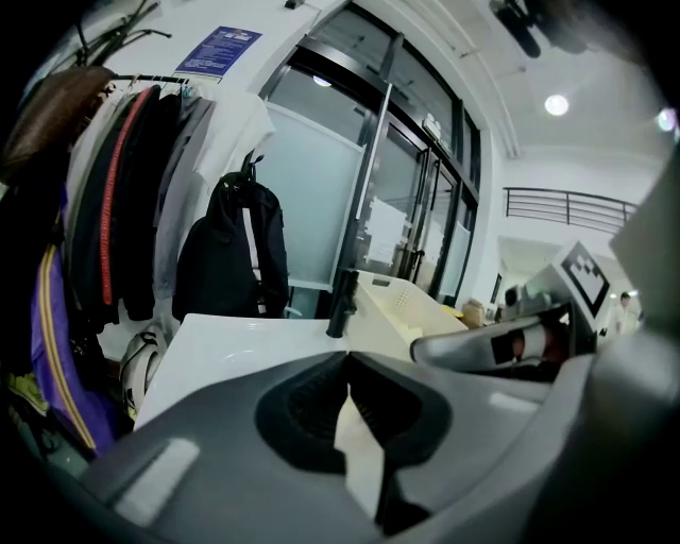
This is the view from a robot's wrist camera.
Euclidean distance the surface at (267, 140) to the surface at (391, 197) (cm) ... 123.0
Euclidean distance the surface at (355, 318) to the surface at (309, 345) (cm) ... 12.3
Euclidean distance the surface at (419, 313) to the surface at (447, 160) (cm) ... 236.4
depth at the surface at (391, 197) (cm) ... 144.5
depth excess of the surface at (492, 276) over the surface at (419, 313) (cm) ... 257.0
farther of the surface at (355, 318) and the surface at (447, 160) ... surface at (447, 160)
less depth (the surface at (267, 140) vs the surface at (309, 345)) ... surface at (309, 345)
